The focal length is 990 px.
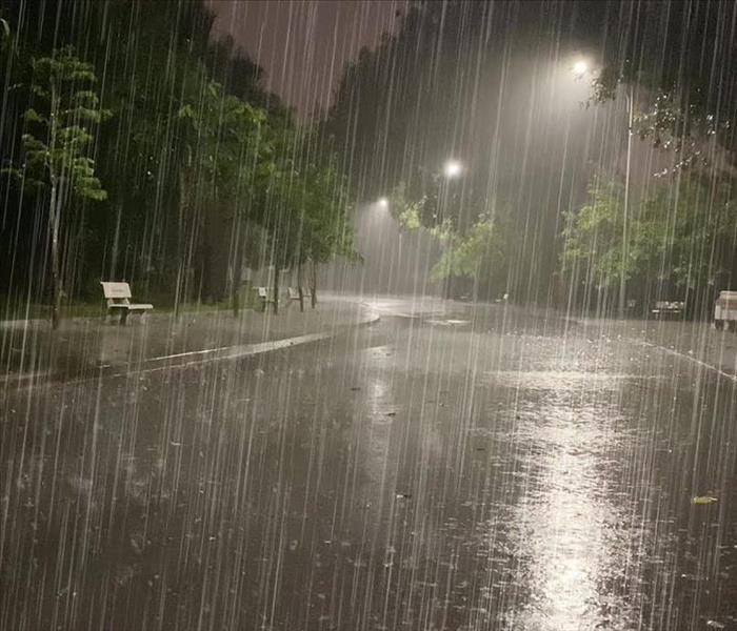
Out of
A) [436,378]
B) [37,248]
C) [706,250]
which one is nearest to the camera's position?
[436,378]

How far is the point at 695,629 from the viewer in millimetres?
4344

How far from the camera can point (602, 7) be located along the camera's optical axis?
799 inches

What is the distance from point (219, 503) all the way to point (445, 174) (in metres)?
48.2

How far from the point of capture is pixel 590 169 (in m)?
49.2

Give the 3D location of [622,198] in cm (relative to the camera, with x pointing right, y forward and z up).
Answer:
(1107, 4325, 511)

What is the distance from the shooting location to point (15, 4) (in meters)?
28.0

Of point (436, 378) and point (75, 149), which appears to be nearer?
point (436, 378)

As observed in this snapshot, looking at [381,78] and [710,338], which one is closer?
[710,338]

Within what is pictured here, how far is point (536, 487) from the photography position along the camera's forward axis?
7.26 meters

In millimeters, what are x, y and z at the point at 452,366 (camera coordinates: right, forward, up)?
(1471, 17453, -897)

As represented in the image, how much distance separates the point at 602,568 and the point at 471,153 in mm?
43729

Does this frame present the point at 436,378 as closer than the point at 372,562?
No

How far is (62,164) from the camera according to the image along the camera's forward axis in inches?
812

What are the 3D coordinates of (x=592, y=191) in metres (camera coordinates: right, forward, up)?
(9.88, 43.88, 5.46)

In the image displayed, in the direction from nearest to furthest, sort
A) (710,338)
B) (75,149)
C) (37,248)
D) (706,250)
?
(75,149), (710,338), (37,248), (706,250)

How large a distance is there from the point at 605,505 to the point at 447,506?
43.0 inches

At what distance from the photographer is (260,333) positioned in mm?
23656

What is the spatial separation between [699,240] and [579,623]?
36207 millimetres

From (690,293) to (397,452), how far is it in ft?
128

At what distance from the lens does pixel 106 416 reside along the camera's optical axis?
1026 centimetres

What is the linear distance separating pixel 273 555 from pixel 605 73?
17.8m

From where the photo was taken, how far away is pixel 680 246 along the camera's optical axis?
132 ft
